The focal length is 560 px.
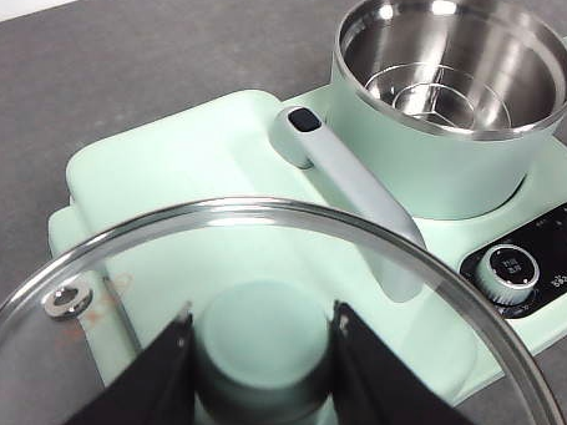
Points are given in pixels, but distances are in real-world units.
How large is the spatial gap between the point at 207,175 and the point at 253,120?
0.202 feet

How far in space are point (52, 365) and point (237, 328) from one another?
8.4 centimetres

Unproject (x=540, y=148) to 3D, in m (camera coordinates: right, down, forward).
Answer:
(0.164, -0.041, 0.369)

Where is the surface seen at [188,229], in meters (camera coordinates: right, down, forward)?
(-0.032, 0.006, 0.189)

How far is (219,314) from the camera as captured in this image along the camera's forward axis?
111 millimetres

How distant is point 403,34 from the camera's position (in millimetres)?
430

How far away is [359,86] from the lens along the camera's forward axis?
0.356 m

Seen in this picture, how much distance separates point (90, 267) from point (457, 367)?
180mm

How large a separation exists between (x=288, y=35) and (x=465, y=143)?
332mm

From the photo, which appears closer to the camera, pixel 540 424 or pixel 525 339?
pixel 540 424

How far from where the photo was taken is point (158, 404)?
0.087 meters

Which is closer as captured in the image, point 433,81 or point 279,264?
point 279,264

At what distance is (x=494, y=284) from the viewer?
35.5 centimetres

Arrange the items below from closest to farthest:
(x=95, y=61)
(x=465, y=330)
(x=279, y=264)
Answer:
1. (x=465, y=330)
2. (x=279, y=264)
3. (x=95, y=61)

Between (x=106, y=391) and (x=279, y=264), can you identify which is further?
(x=279, y=264)

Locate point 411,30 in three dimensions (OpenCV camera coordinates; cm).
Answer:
(9.8, -13.9, 43.1)

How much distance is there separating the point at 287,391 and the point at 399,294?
0.107m

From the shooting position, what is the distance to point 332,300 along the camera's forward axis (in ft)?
0.710

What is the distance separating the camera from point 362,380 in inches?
3.62

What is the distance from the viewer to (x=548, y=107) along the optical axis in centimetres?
38.1

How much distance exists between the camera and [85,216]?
35.4 cm

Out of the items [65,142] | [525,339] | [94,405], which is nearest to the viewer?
[94,405]

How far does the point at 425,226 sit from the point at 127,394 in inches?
13.08
